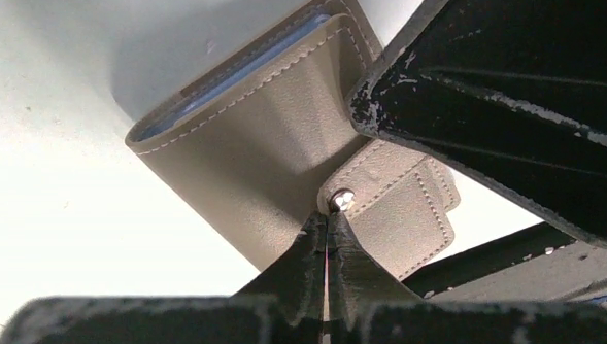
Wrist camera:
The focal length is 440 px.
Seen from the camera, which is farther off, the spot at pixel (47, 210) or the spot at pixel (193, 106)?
The spot at pixel (47, 210)
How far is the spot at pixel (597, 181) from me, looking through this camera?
84 millimeters
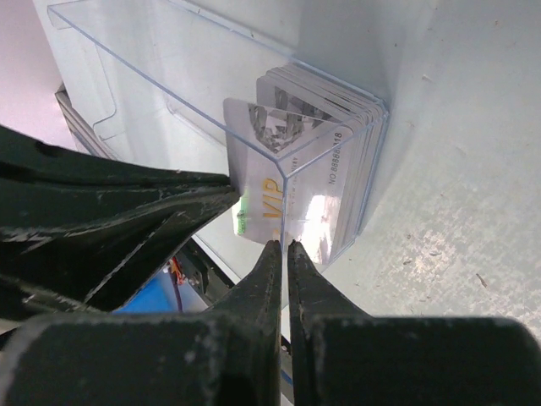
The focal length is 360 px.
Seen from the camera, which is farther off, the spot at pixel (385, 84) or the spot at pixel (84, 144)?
The spot at pixel (84, 144)
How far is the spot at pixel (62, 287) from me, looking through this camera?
131 millimeters
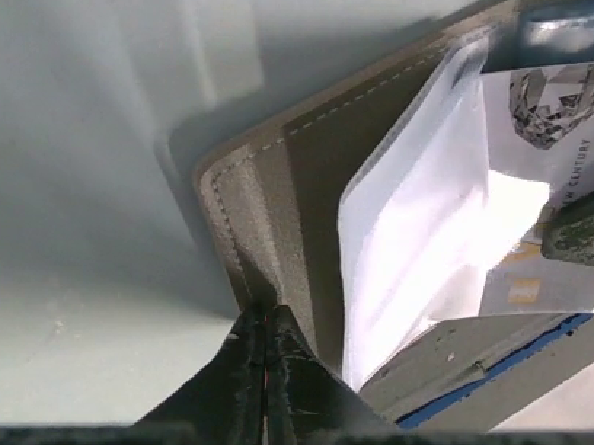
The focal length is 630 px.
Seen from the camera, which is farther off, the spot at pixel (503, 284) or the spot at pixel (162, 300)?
The spot at pixel (503, 284)
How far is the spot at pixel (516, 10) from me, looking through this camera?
134 millimeters
